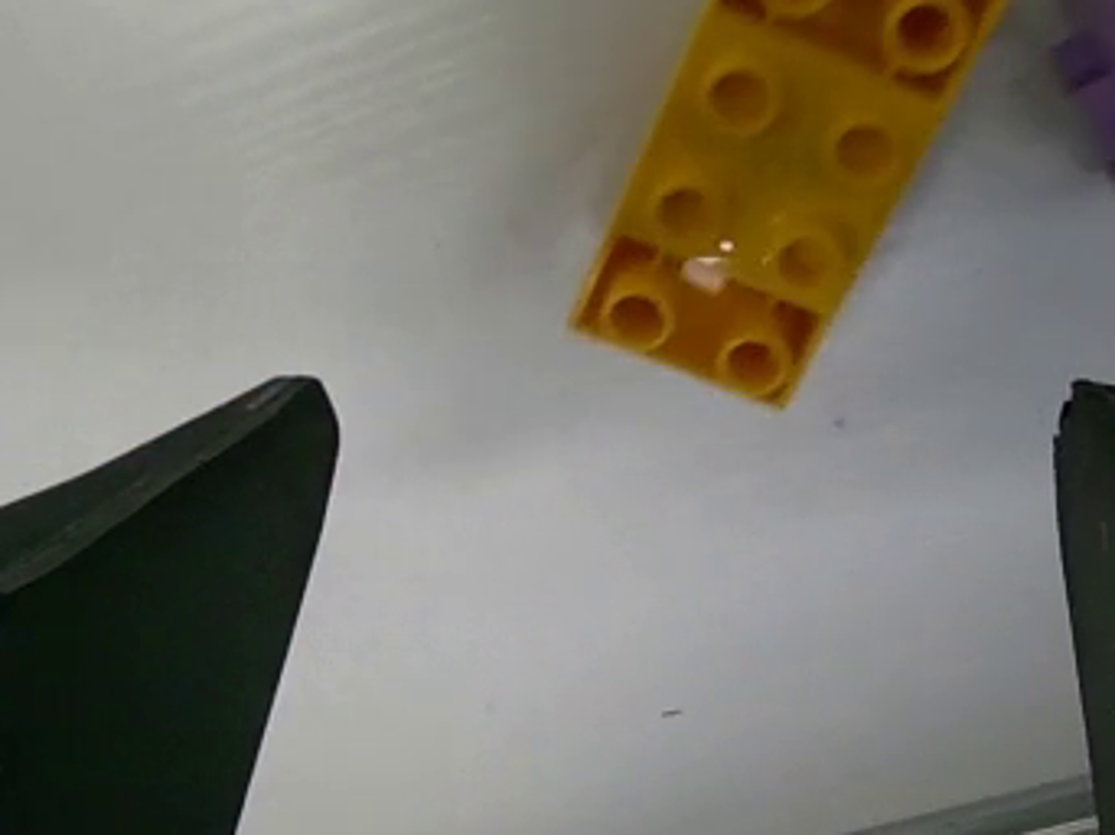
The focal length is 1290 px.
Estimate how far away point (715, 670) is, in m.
0.218
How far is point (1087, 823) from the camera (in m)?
0.233
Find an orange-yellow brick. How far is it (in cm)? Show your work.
Location: (839, 34)
Edges: (668, 97), (896, 202)
Size in pixels = sqrt((896 - 668)^2 + (202 - 97)^2) = 251 px
Actual size: about 3.1 cm
Depth = focal length * actual size / size in pixels = 1290 * 3.1 / 251 = 15.9 cm
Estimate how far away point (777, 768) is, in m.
0.228
